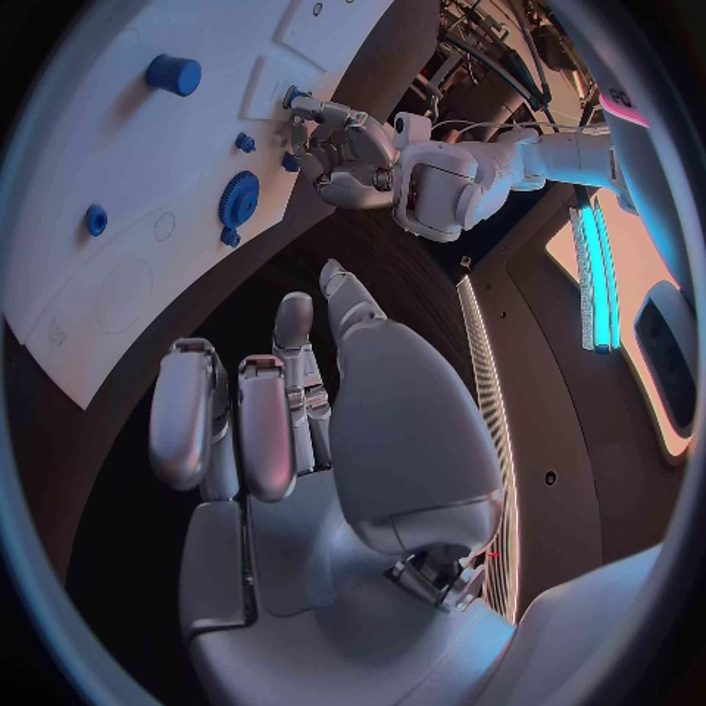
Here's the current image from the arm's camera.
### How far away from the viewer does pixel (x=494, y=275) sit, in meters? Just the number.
2.035

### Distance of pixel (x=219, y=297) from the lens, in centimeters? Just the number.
30.9

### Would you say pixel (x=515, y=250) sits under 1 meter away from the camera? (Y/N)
N

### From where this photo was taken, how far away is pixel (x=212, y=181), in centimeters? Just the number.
14.0

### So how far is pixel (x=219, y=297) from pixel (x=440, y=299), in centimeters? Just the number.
208.1

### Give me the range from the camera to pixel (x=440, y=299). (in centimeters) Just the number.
195.0

